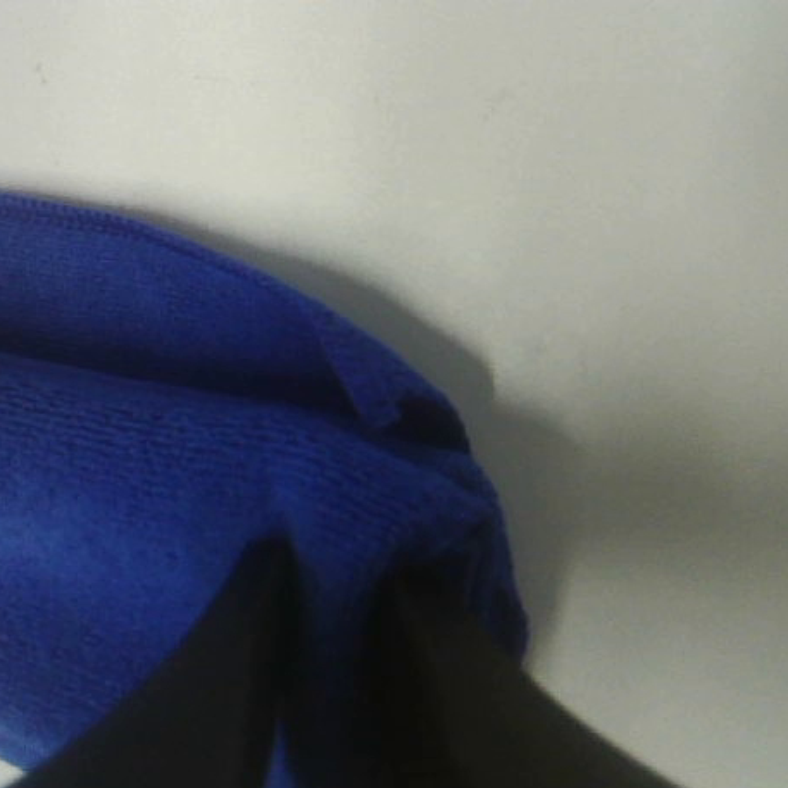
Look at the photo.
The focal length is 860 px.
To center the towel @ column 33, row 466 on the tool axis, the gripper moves 2 in to the left and 0 in up.
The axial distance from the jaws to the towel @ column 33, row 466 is 1 in.
